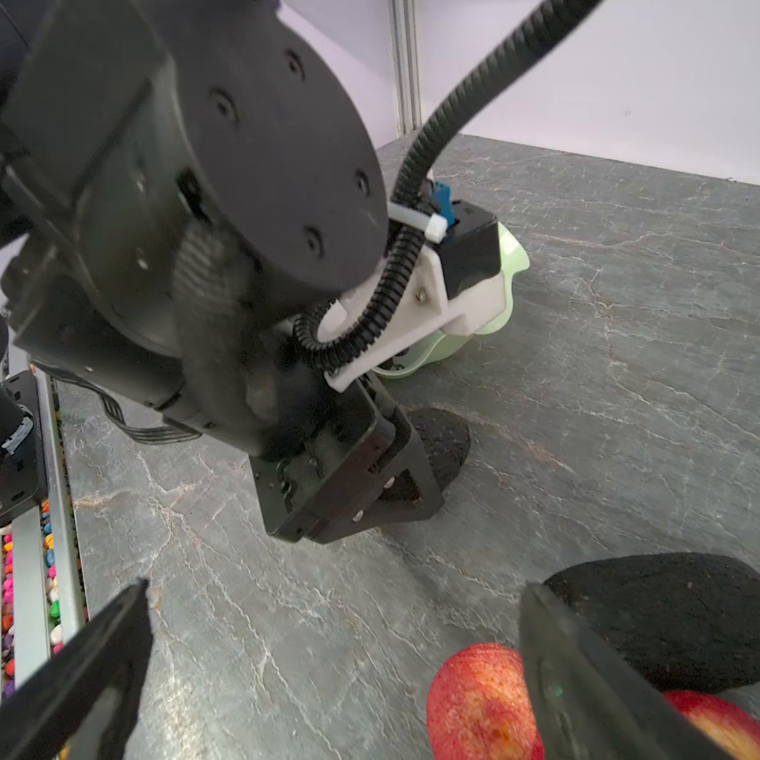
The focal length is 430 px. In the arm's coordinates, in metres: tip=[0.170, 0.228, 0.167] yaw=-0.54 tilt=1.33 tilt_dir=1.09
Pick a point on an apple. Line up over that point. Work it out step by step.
Apple: at (480, 714)
Going straight down, the gripper lands at: (402, 752)
Offset right in the image ~ 0.035 m
Offset up in the image ~ 0.002 m
Image right, in the arm's axes = (cos(yaw), sin(yaw)) = (cos(-0.54), sin(-0.54)) = (0.858, -0.514)
Image up, in the arm's axes = (-sin(yaw), cos(yaw)) = (0.514, 0.858)
Move = offset right * image right + offset up * image up = 0.035 * (0.858, -0.514) + 0.002 * (0.514, 0.858) = (0.031, -0.016) m
Target = tip + move = (0.170, 0.228) + (0.031, -0.016) = (0.201, 0.212) m
Length of the move = sqrt(0.031**2 + (-0.016)**2) = 0.035 m
Lined up already (within 0.02 m)? 0.035 >= 0.02, so no
